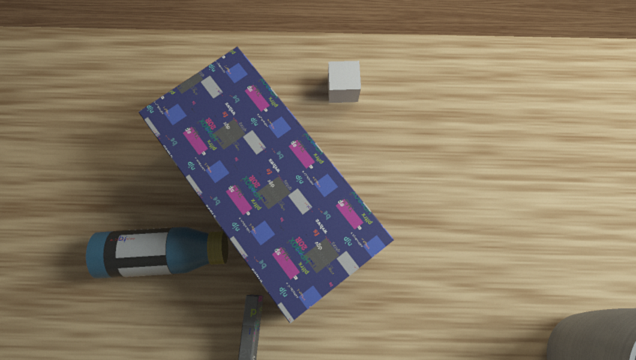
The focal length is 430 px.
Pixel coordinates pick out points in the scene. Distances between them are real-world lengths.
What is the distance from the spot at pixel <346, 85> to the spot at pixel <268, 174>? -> roughly 14.0 centimeters
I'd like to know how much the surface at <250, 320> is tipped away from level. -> roughly 1 deg
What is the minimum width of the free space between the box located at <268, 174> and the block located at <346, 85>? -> roughly 5.7 centimeters
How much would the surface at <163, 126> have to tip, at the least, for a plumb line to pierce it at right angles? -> roughly 0 deg
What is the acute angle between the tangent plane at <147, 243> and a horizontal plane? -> roughly 15 deg
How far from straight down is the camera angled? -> roughly 14 deg
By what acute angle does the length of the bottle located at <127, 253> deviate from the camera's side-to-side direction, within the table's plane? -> roughly 4 deg
